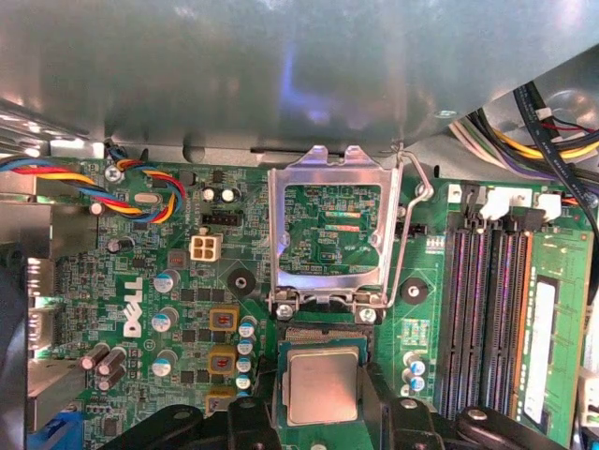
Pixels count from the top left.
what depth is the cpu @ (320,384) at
15.1 centimeters

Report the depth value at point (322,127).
11.4 centimeters

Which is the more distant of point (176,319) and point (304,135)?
Point (176,319)

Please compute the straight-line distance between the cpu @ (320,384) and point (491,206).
9.9 centimeters

